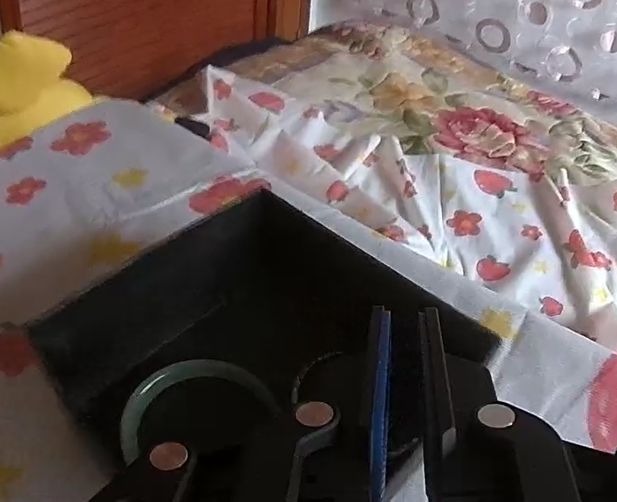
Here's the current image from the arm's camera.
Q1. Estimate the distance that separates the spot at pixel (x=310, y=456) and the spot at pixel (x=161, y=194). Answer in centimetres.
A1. They're about 25.8 cm apart.

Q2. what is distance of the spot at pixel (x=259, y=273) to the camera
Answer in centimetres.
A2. Roughly 23.2 cm.

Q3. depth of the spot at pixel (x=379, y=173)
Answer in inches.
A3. That's 30.4 in.

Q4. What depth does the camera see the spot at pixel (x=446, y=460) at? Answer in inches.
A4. 2.8 in or so.

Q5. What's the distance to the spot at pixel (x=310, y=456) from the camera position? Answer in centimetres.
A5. The camera is 7.6 cm from the spot at pixel (x=310, y=456).

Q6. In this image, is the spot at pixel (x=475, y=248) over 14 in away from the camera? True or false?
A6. true

